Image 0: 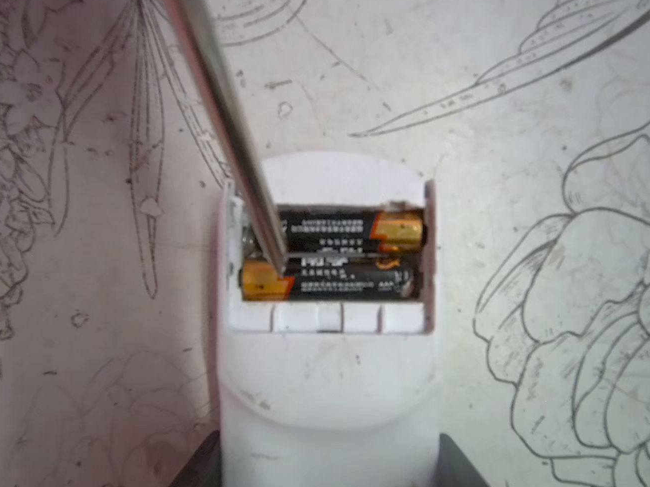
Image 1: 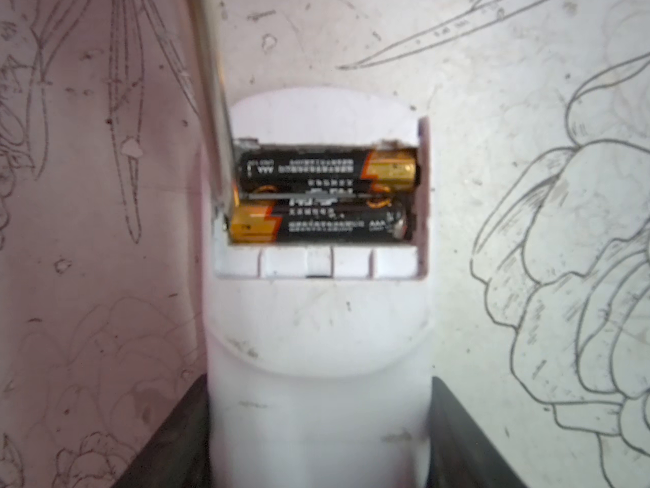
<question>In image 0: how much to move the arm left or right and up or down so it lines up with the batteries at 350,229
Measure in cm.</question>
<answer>right: 0.6, up: 5.7</answer>
